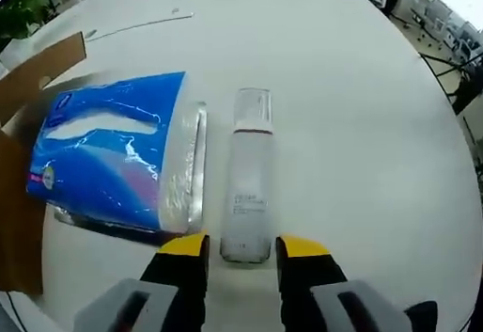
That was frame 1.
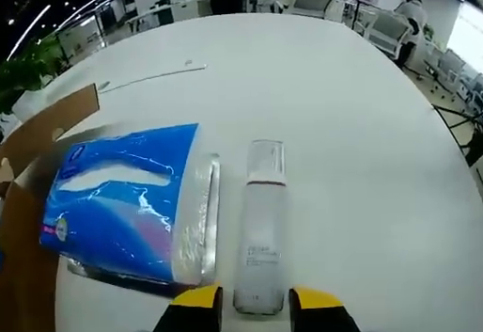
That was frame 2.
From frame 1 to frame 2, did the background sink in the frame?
Yes.
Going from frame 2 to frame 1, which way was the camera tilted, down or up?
Down.
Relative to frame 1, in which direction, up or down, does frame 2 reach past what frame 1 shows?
Up.
